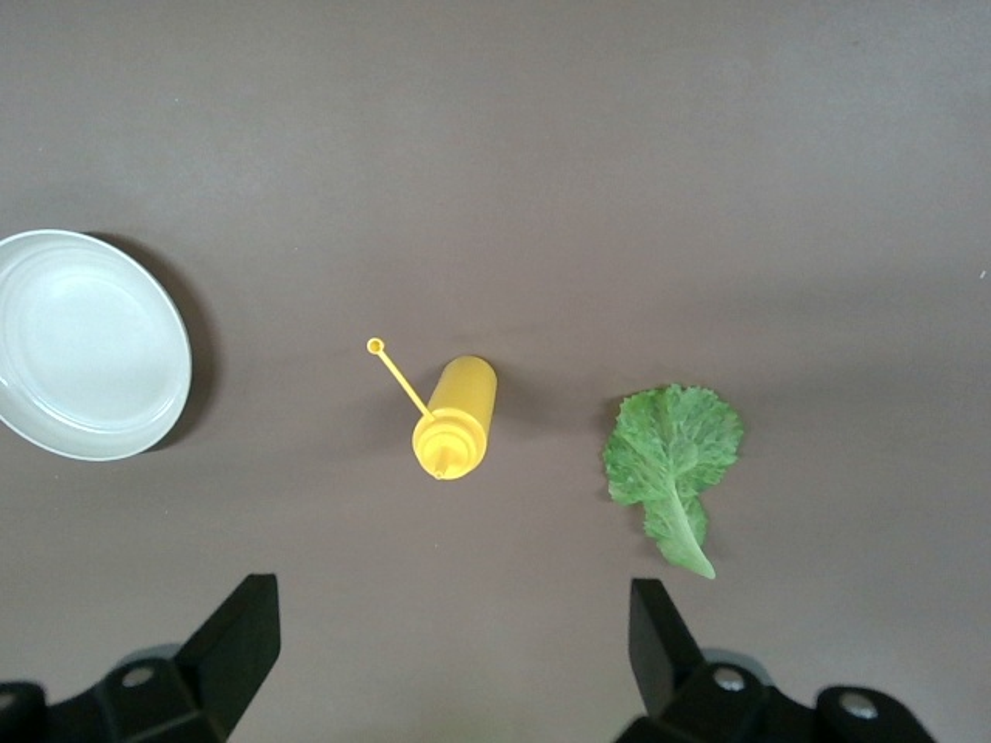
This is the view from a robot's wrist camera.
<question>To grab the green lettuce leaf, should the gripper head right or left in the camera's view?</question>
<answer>Right.</answer>
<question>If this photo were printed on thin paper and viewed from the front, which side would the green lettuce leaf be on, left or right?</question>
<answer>Right.</answer>
